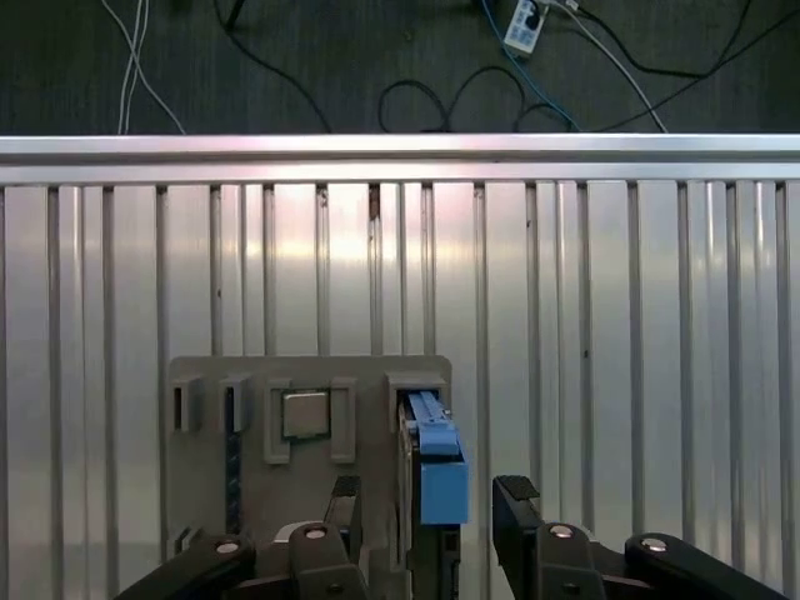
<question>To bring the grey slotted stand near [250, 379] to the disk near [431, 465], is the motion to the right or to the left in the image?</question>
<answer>right</answer>
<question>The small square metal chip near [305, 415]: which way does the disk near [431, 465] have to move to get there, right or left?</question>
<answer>left</answer>
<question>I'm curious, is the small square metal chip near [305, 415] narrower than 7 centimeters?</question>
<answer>Yes</answer>
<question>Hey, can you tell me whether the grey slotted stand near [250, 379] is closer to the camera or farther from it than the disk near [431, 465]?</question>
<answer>farther</answer>
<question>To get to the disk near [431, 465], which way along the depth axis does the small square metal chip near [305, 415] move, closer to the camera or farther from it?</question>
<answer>closer</answer>
